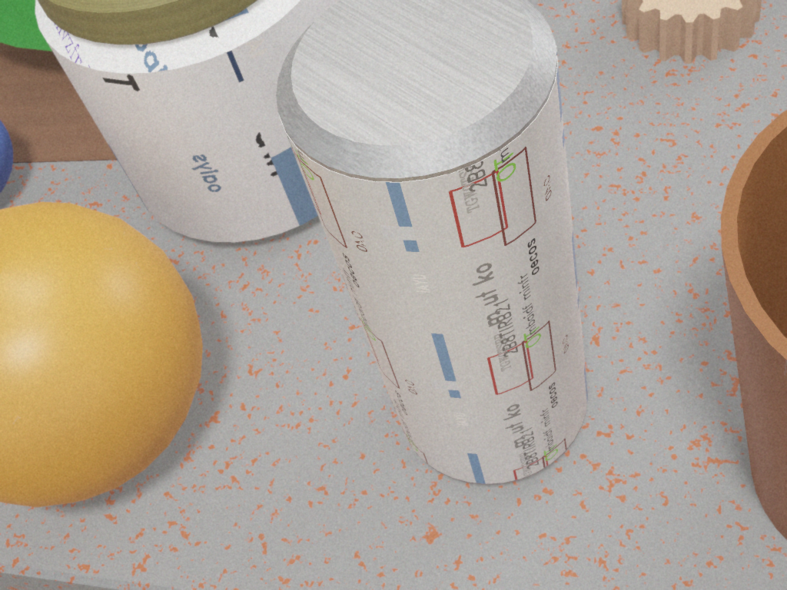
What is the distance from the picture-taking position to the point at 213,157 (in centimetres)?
31.7

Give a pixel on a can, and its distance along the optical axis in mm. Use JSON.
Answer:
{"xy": [449, 219], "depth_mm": 196}

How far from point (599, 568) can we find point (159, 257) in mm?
141

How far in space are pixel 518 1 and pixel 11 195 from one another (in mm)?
251

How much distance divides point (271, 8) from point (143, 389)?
0.351ft

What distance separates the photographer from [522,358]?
0.241 m

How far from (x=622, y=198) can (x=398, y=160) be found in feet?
0.552

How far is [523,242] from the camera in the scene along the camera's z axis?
8.29 inches

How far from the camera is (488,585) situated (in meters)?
0.277

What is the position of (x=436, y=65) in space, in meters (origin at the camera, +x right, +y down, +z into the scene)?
(0.008, -0.041, 0.195)

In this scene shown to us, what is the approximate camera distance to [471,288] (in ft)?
0.703

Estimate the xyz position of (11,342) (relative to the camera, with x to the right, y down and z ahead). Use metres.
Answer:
(-0.091, 0.011, 0.258)

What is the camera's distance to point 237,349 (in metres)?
0.334

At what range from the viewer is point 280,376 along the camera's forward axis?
32.5cm

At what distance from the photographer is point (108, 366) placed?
265 mm

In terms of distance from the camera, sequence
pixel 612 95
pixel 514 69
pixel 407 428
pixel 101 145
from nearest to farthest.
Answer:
pixel 514 69 < pixel 407 428 < pixel 612 95 < pixel 101 145

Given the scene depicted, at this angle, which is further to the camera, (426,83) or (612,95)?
(612,95)

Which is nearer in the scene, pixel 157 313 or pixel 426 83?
pixel 426 83
